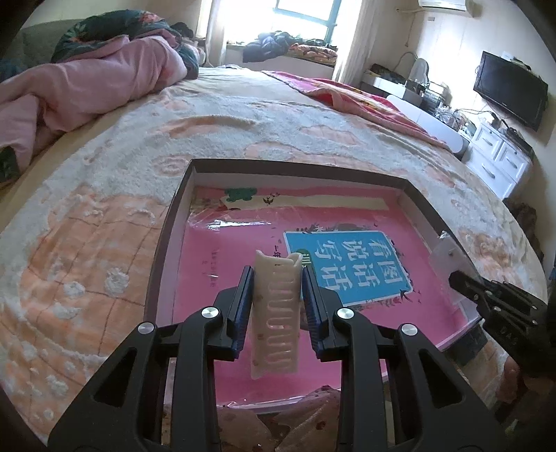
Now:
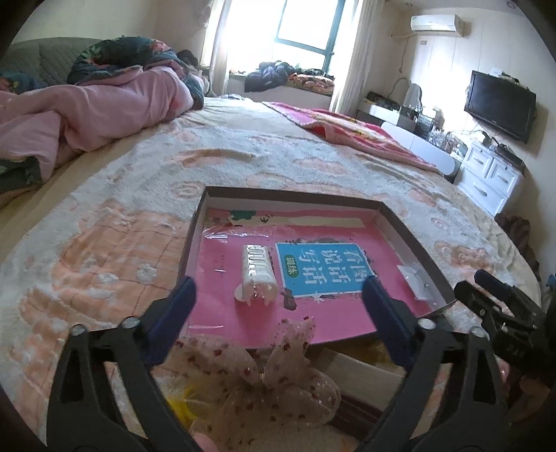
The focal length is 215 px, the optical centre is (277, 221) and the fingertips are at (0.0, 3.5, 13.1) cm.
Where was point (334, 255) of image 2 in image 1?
[359, 248]
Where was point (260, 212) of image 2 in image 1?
[263, 190]
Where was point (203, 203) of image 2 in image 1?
[189, 182]
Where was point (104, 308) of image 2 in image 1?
[69, 333]
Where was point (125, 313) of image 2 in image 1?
[93, 339]
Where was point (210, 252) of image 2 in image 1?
[197, 249]
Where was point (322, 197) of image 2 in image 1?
[337, 171]
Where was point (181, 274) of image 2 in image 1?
[154, 282]
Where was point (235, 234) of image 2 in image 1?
[230, 221]
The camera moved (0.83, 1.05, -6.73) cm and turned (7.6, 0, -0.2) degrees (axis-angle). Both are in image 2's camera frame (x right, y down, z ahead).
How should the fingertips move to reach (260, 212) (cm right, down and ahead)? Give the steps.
Same point in image 1: (263, 190)
Lens distortion: small
With the camera's turn undone = (263, 190) rotated by (-7.6, 0, 0.2) degrees = (263, 219)
Parallax in y = 219 − 212 = 7 px, too small to triangulate
Estimated depth ≈ 31.7 cm
Right of the camera = (x − centre x) × depth ÷ focal length = (260 − 277) × 31.7 ÷ 215 = -2.5 cm
Down from the camera = (y − centre y) × depth ÷ focal length = (212 − 221) × 31.7 ÷ 215 = -1.3 cm
From the fingertips = (right, down, depth) − fingertips = (-2.5, -1.3, 31.7) − (0.0, 3.5, 13.1) = (-2.5, -4.8, 18.6) cm
Would closing now pinch that exact spot? no
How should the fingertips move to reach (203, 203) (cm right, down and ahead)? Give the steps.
Same point in image 1: (189, 182)
Lens distortion: too large to triangulate
Estimated depth ≈ 27.3 cm
Right of the camera ≈ -9.8 cm
Down from the camera ≈ -2.3 cm
From the fingertips = (right, down, depth) − fingertips = (-9.8, -2.3, 27.3) − (0.0, 3.5, 13.1) = (-9.8, -5.8, 14.2) cm
Would closing now pinch that exact spot? no
